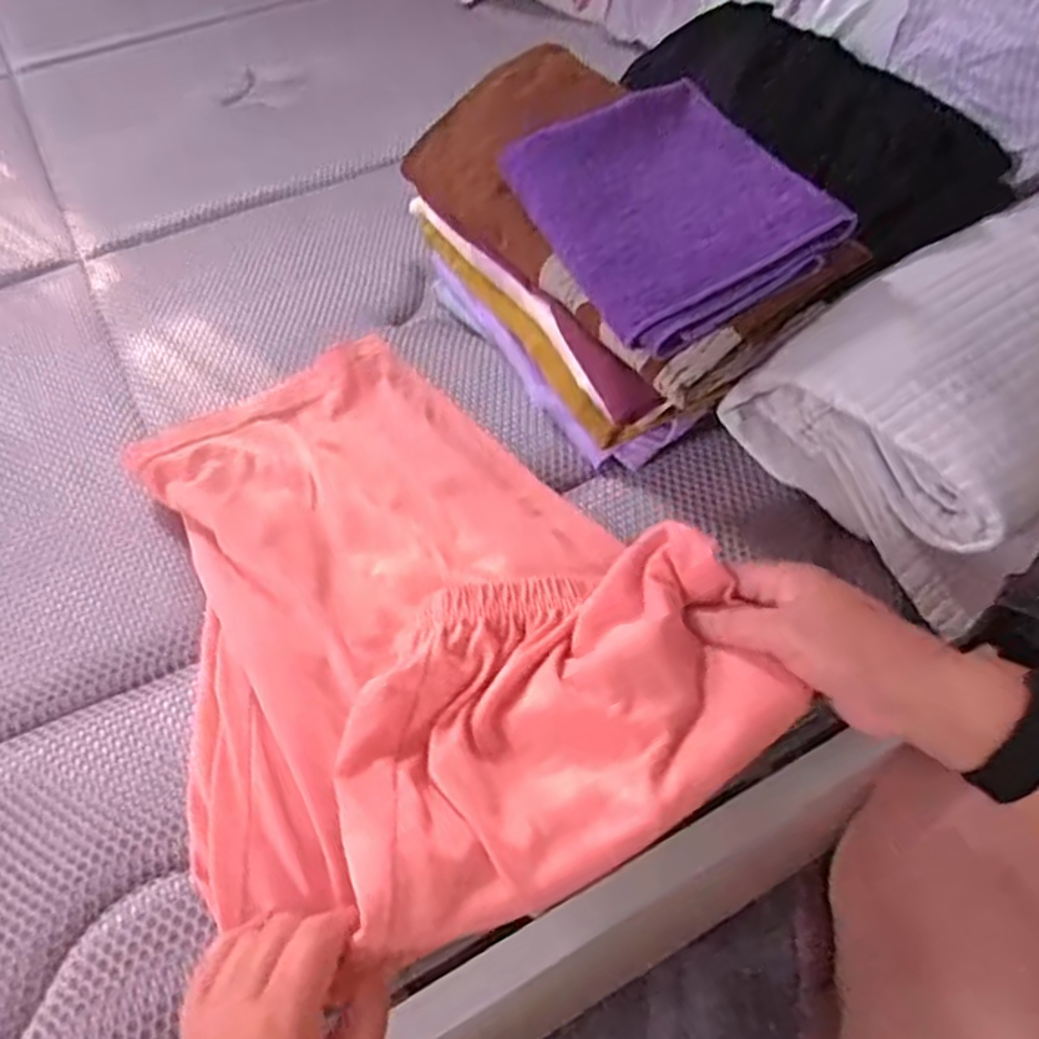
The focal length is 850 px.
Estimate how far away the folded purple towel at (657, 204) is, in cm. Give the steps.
Edge pixels: (604, 105), (744, 311)
Actual size ≈ 14.4 cm
Size in pixels = √((744 - 604)² + (311 - 105)²) = 249 px
Depth = focal length × actual size / size in pixels = 850 × 14.4 / 249 = 49.2 cm
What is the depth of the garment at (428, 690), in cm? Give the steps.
Edge pixels: (189, 842), (732, 577)
Actual size ≈ 32.4 cm
Size in pixels = √((732 - 189)² + (842 - 577)²) = 604 px
Depth = focal length × actual size / size in pixels = 850 × 32.4 / 604 = 45.6 cm
